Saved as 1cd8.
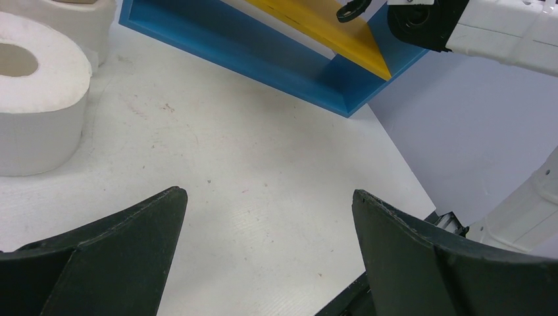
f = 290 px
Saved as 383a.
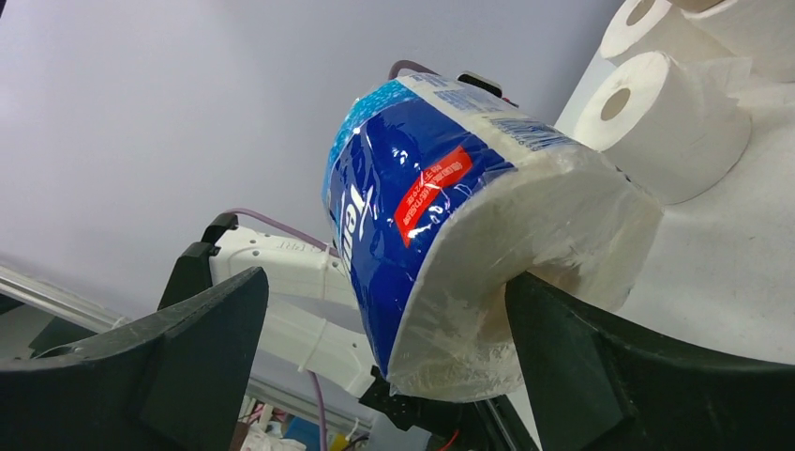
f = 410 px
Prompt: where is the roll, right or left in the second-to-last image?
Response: left

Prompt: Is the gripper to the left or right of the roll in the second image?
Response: left

